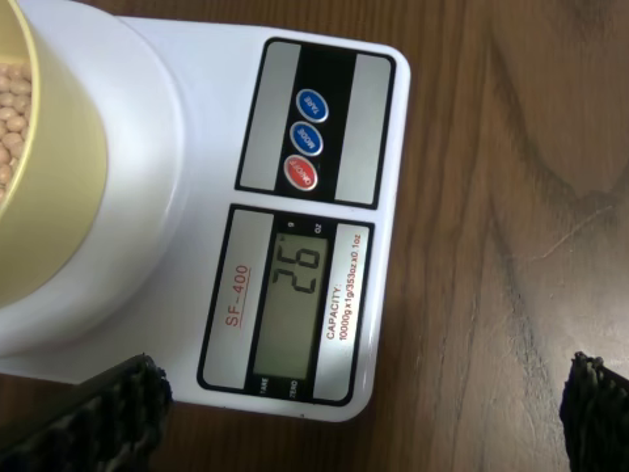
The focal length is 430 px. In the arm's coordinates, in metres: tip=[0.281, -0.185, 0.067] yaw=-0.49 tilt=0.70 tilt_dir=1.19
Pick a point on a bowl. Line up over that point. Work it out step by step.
Bowl: at (29, 241)
Going straight down, the gripper lands at: (383, 367)
Offset right in the image ≈ -0.092 m
Offset up in the image ≈ 0.035 m
Image right, in the arm's axes = (cos(yaw), sin(yaw)) = (cos(-0.49), sin(-0.49)) = (0.882, -0.471)
Image up, in the arm's axes = (-sin(yaw), cos(yaw)) = (0.471, 0.882)
Move = offset right × image right + offset up × image up = -0.092 × (0.882, -0.471) + 0.035 × (0.471, 0.882) = (-0.065, 0.074) m
New position = tip + move = (0.281, -0.185) + (-0.065, 0.074) = (0.216, -0.111) m
Distance to move = √((-0.065)² + 0.074²) = 0.098 m
Already lined up (within 0.02 m)? 0.098 ≥ 0.02, so no
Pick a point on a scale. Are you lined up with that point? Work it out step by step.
Scale: at (222, 277)
Going straight down, the gripper lands at: (383, 367)
Offset right in the image ≈ -0.059 m
Offset up in the image ≈ 0.032 m
Image right, in the arm's axes = (cos(yaw), sin(yaw)) = (cos(-0.49), sin(-0.49)) = (0.882, -0.471)
Image up, in the arm's axes = (-sin(yaw), cos(yaw)) = (0.471, 0.882)
Move = offset right × image right + offset up × image up = -0.059 × (0.882, -0.471) + 0.032 × (0.471, 0.882) = (-0.037, 0.056) m
New position = tip + move = (0.281, -0.185) + (-0.037, 0.056) = (0.244, -0.129) m
Distance to move = √((-0.037)² + 0.056²) = 0.067 m
Lined up (within 0.02 m)? 0.067 ≥ 0.02, so no
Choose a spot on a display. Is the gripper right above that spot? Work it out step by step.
Display: at (300, 251)
Going straight down, the gripper lands at: (383, 367)
Offset right in the image ≈ -0.031 m
Offset up in the image ≈ 0.043 m
Image right, in the arm's axes = (cos(yaw), sin(yaw)) = (cos(-0.49), sin(-0.49)) = (0.882, -0.471)
Image up, in the arm's axes = (-sin(yaw), cos(yaw)) = (0.471, 0.882)
Move = offset right × image right + offset up × image up = -0.031 × (0.882, -0.471) + 0.043 × (0.471, 0.882) = (-0.007, 0.053) m
New position = tip + move = (0.281, -0.185) + (-0.007, 0.053) = (0.274, -0.132) m
Distance to move = √((-0.007)² + 0.053²) = 0.053 m
Lined up (within 0.02 m)? 0.053 ≥ 0.02, so no
